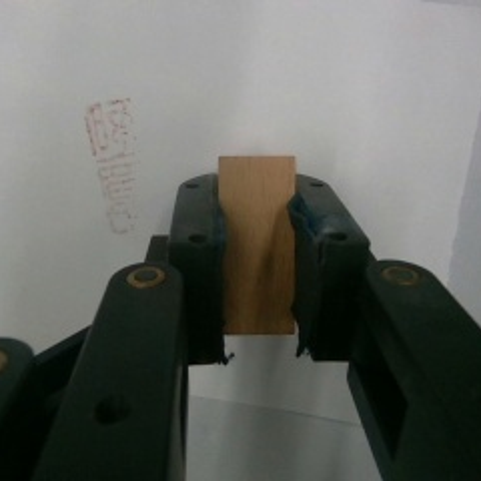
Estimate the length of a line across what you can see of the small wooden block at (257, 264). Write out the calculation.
Actual size ~ 3.9 cm
Edge pixels: (257, 157), (257, 333)
Size in the image = 333 - 157 = 176 px
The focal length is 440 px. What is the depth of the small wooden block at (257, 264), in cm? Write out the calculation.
Distance = focal length * actual size / size in the image = 440 * 3.9 / 176 = 9.8 cm
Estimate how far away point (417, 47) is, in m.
0.101
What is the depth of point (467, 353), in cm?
5.9
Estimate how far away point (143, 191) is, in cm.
10.6
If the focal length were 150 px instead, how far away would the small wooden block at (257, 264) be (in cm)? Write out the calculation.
Distance = focal length * actual size / size in the image = 150 * 3.9 / 176 = 3.3 cm
